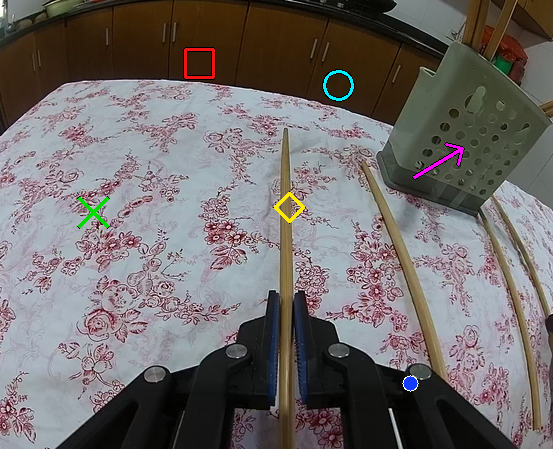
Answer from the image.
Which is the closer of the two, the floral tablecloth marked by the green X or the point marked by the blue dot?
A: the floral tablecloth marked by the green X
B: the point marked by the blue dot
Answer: B: the point marked by the blue dot
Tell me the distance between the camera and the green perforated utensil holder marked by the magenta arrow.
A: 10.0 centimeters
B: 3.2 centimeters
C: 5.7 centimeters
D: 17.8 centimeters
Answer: D: 17.8 centimeters
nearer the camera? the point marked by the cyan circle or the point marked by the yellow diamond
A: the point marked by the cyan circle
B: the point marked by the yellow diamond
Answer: B: the point marked by the yellow diamond
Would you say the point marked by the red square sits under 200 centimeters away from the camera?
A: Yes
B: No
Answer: A: Yes
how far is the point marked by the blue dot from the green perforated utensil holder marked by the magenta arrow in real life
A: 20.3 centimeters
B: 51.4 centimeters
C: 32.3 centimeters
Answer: A: 20.3 centimeters
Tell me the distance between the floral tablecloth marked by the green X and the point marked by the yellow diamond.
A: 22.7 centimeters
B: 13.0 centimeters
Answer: B: 13.0 centimeters
